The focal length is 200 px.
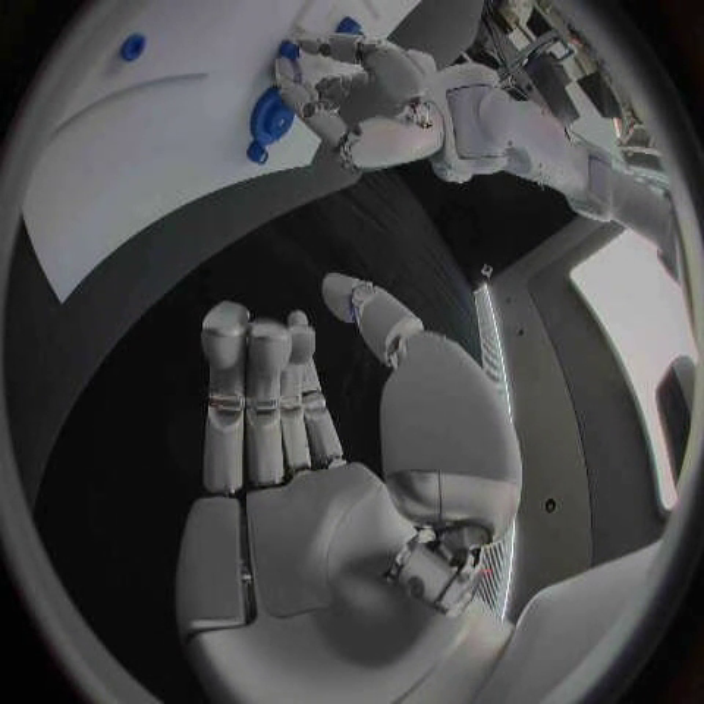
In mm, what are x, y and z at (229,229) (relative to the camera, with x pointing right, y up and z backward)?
(-193, 161, -269)

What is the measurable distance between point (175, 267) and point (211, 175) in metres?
0.12

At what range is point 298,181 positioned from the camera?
0.35m

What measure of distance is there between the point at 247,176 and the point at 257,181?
0.142ft

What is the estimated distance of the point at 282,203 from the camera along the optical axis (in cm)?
36.6

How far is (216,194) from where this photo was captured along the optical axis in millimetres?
190

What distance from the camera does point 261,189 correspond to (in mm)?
270

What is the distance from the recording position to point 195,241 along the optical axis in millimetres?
212

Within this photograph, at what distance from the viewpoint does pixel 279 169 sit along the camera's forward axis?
0.26 metres

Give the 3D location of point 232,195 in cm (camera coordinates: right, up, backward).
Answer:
(-16.2, 17.7, -22.0)

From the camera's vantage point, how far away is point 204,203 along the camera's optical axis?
0.18 m

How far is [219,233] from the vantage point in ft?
0.83

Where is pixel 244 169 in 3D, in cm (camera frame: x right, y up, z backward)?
(-13.0, 18.5, -19.1)

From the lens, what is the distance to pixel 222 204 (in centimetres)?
21.3
